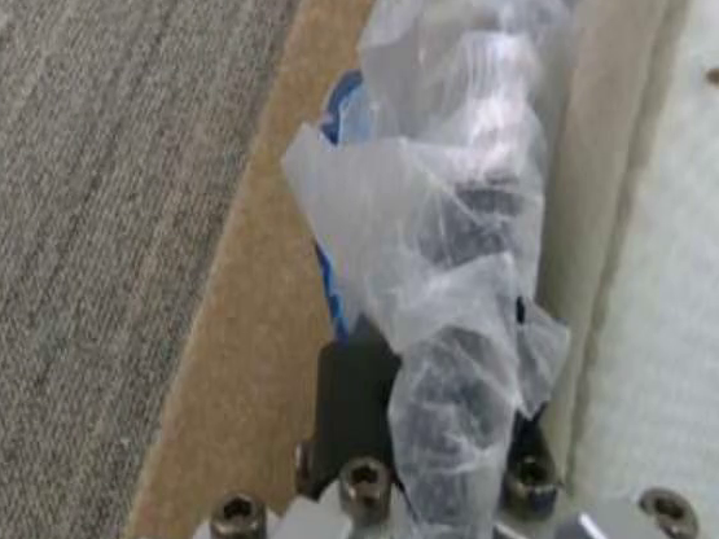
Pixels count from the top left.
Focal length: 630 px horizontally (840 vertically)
Which is more close to camera, the point at (57,205) or the point at (296,64)?
[1] the point at (57,205) [2] the point at (296,64)
-> [1] the point at (57,205)
which of the point at (588,362) and the point at (191,104) does the camera see from farther away
[1] the point at (191,104) [2] the point at (588,362)
-> [1] the point at (191,104)
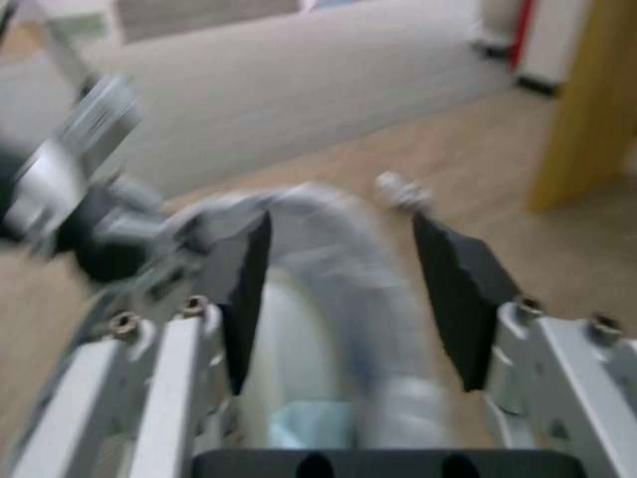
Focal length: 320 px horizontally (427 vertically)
which of the point at (369,169) and the point at (626,255) does the camera see from farther away
[1] the point at (626,255) [2] the point at (369,169)
-> [2] the point at (369,169)
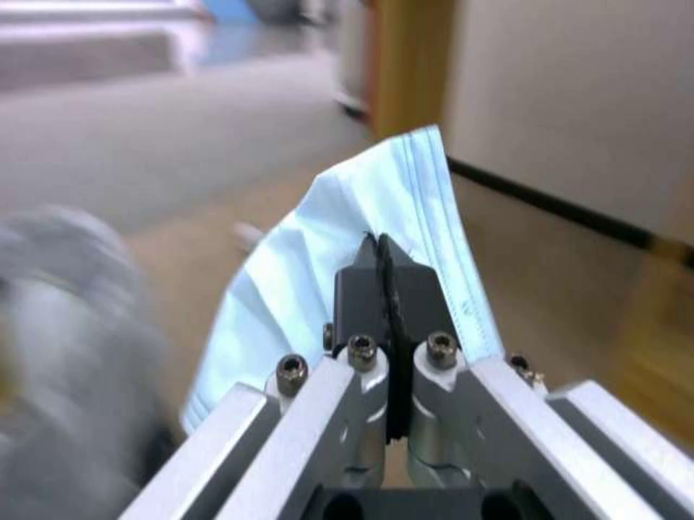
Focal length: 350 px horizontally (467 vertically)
which of the point at (562,257) and the point at (571,354) does the camera see from farther away
[1] the point at (571,354) [2] the point at (562,257)
-> [2] the point at (562,257)
